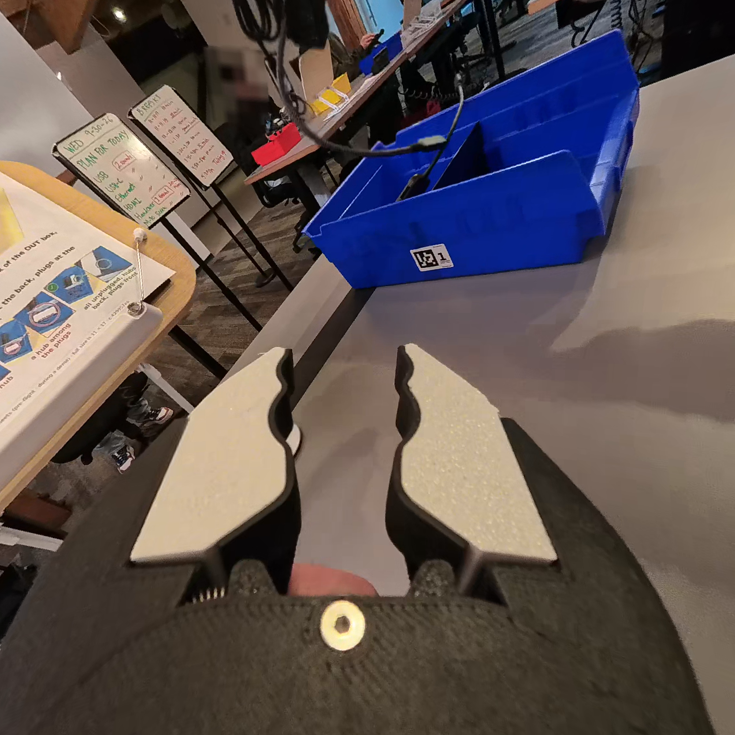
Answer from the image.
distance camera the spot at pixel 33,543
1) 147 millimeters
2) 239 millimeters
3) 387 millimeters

2

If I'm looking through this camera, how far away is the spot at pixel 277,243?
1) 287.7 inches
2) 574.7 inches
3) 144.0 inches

3

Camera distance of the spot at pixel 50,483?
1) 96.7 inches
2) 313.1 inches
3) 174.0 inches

1

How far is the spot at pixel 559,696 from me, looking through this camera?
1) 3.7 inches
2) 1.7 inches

2

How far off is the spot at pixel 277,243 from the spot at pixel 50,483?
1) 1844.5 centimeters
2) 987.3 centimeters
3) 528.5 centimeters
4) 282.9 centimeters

4

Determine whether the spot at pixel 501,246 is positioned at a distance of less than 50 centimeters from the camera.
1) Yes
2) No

1

